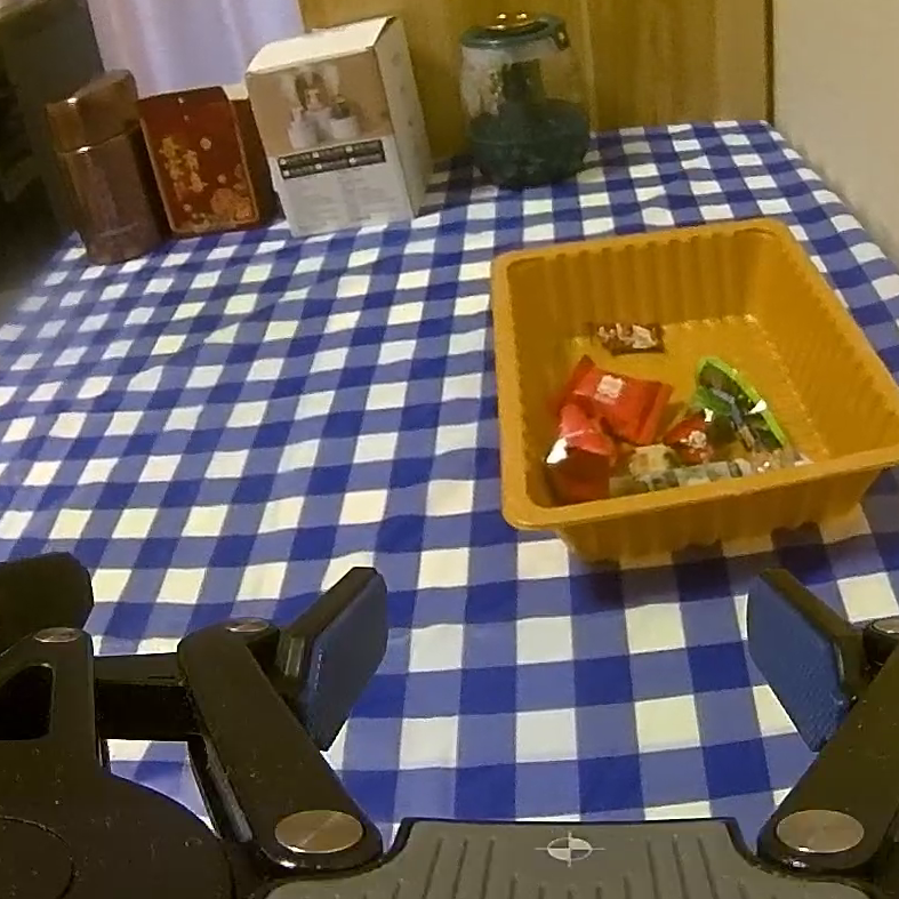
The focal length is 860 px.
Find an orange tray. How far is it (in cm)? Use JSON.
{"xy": [738, 294], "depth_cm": 62.1}
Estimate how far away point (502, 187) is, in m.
0.86
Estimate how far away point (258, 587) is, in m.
0.46
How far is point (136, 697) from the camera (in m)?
0.08
